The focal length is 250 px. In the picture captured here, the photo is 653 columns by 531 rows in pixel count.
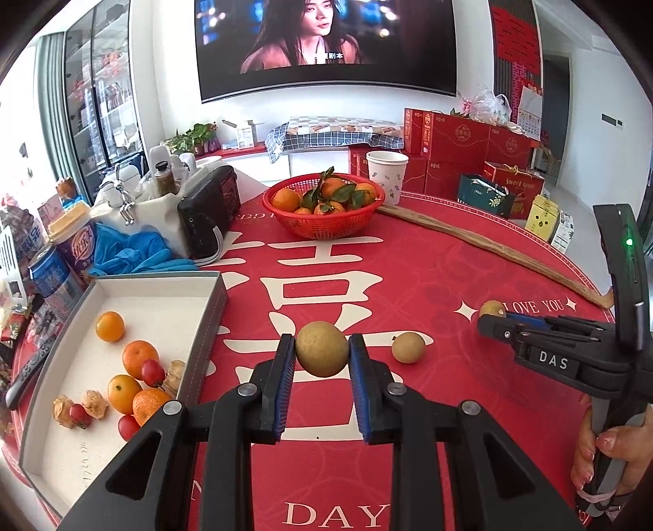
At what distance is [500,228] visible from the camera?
0.349 metres

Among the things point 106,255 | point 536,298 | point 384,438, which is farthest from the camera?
point 106,255

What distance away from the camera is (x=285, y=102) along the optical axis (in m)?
1.447

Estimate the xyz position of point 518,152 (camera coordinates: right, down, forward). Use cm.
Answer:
(125.2, -79.7, 105.8)

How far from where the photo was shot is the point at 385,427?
65 millimetres

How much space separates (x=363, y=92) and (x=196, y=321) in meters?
1.837

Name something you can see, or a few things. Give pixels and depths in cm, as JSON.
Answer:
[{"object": "white tray", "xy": [135, 294], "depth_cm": 25.3}, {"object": "brown longan", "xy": [323, 348], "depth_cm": 10.4}, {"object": "worktop", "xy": [449, 266], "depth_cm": 27.8}]

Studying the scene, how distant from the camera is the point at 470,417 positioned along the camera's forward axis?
5.9 cm

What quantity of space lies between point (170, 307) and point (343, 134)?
4.668 feet

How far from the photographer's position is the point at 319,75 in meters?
1.257

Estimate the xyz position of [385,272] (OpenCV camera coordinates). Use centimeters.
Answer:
(7.4, -0.8, 27.4)

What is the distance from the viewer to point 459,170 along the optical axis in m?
1.182

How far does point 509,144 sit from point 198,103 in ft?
7.064

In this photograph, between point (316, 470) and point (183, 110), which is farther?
point (183, 110)

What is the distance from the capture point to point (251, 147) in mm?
1500

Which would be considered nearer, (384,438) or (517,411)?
(384,438)

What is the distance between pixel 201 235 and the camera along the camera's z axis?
0.940 ft

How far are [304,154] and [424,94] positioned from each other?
1027 mm
